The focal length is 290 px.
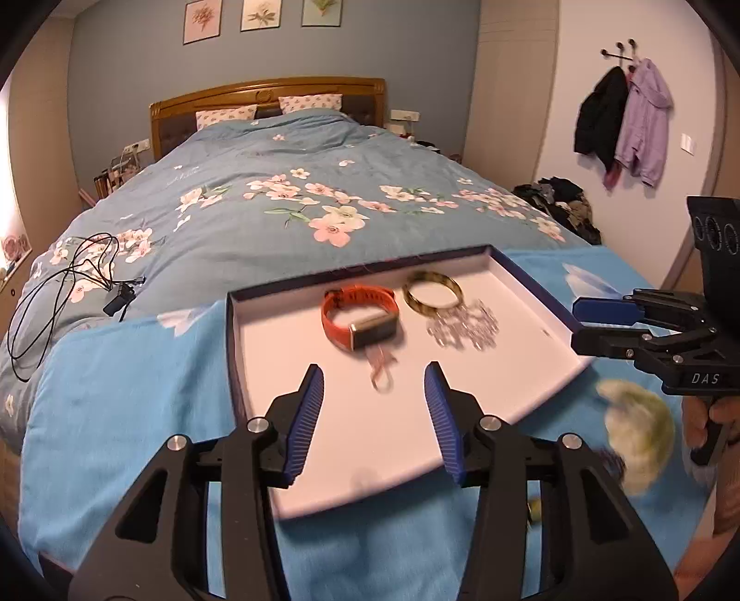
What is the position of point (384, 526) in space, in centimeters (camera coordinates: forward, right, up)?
(12.6, 0.6, -13.2)

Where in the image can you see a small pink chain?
(382, 370)

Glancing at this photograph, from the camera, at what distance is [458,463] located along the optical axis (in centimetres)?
6.6

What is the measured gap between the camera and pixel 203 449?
6.6cm

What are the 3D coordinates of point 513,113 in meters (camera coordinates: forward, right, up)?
(1.666, 1.083, 1.431)

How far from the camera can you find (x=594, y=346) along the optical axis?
0.131 m

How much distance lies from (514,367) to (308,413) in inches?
7.71

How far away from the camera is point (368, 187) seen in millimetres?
822

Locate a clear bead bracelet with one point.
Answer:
(465,326)

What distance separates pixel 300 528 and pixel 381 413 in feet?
0.318

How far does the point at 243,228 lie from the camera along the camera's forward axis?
17.86 inches

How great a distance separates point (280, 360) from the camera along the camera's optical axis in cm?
21.4

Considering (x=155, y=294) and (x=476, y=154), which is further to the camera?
(x=476, y=154)

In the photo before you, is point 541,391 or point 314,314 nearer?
point 541,391

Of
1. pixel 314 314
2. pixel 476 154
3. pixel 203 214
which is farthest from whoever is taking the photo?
pixel 476 154

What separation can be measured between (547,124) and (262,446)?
87.44 inches

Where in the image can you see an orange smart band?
[359, 315]

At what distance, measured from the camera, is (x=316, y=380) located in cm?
11.0

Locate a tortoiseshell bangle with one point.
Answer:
[433, 289]

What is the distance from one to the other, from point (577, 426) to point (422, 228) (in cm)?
46.3

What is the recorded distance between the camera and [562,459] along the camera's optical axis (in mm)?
55
